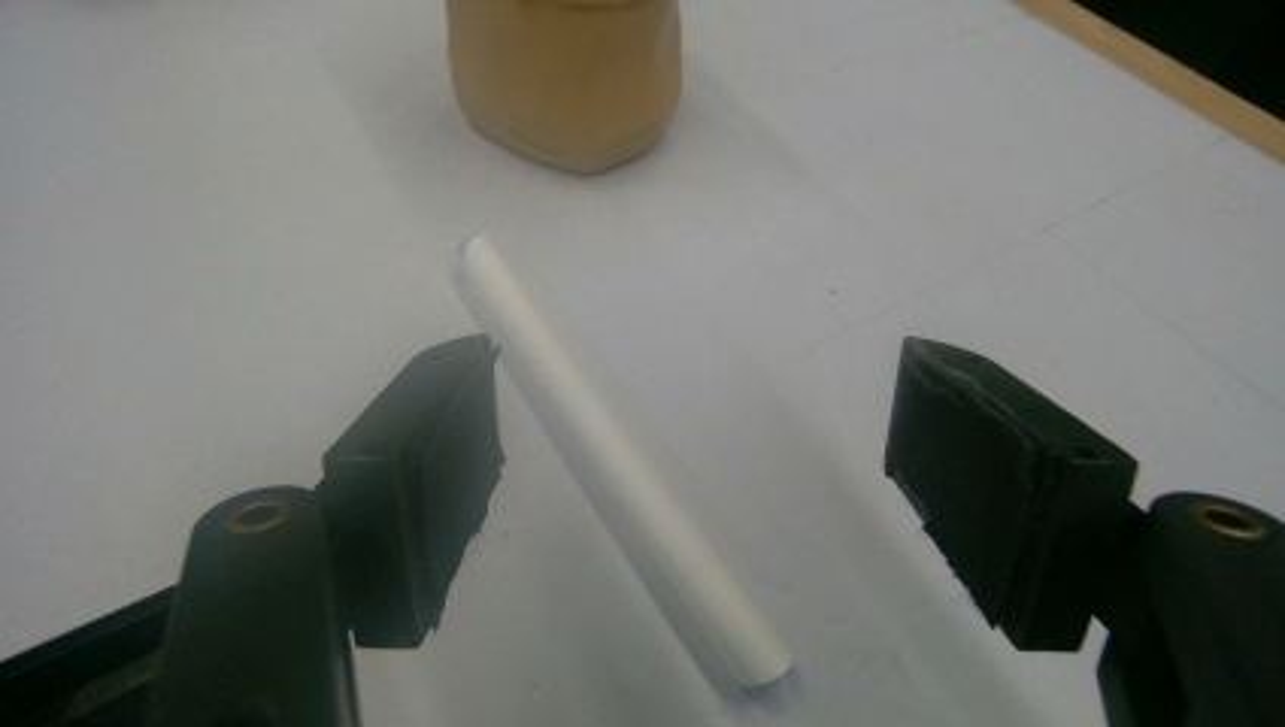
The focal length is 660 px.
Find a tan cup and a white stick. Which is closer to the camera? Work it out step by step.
Tan cup: pixel (565, 65), depth ≈ 20.3 cm
White stick: pixel (698, 595), depth ≈ 14.3 cm
Depths: 14.3 < 20.3
Closer to the camera: white stick
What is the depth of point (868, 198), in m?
0.25
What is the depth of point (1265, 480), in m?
0.19
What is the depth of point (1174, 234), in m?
0.26
